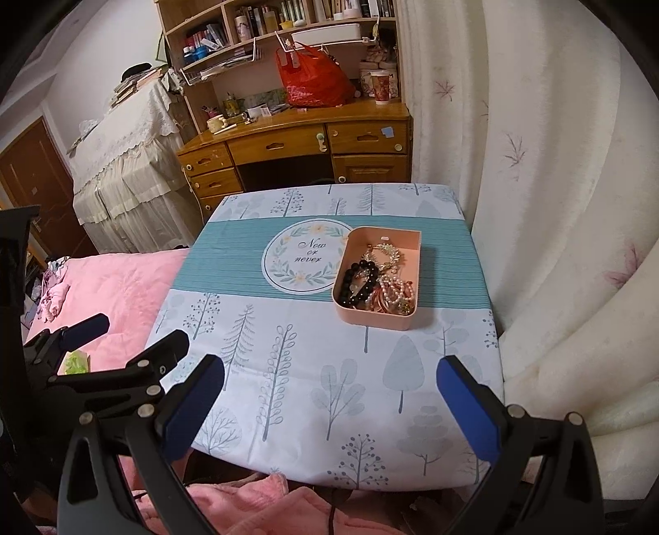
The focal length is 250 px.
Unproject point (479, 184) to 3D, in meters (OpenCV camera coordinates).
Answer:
(0.342, -0.228, 0.473)

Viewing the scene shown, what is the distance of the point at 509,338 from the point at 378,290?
22.4 cm

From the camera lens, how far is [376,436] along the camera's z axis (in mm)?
290

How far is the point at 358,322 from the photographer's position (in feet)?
1.280

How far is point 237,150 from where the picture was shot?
41.08 inches

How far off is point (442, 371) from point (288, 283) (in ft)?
1.267

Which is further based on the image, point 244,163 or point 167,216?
point 167,216

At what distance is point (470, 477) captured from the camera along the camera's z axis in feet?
0.735

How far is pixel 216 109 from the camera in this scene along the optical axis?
1.192 metres

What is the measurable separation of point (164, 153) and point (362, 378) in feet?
5.010

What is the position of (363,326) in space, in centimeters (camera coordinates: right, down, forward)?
(5.3, 6.7, 39.4)

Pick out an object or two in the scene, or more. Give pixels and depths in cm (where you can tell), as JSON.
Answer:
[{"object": "pearl strand", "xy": [389, 290]}, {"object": "black bead bracelet", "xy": [358, 284]}, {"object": "gold chain", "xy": [387, 250]}, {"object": "pink tray", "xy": [373, 319], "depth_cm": 36.9}]

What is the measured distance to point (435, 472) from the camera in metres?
0.243

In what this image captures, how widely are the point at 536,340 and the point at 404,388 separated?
0.194 metres

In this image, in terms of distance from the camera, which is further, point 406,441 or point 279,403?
point 279,403

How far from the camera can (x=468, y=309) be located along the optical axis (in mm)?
378

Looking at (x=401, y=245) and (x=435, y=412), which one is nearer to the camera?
(x=435, y=412)

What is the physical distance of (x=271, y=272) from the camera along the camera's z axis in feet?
1.616
